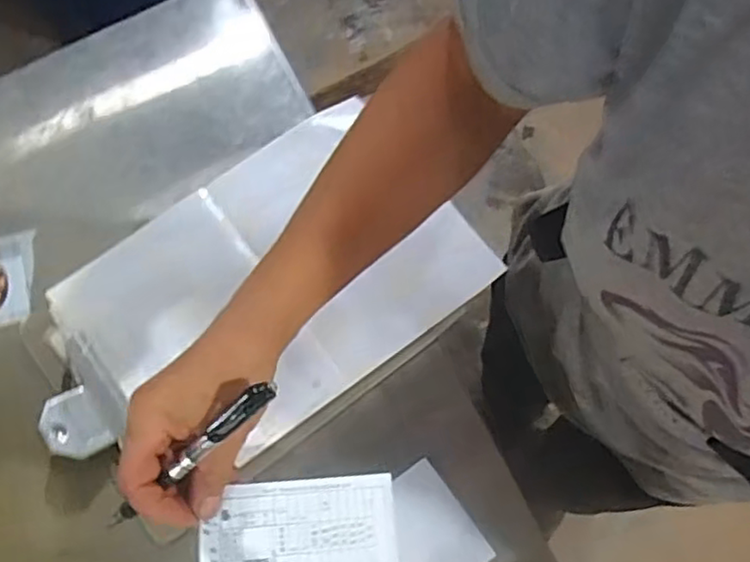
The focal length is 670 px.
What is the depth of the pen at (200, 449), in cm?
38.0
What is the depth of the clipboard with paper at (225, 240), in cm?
56.2
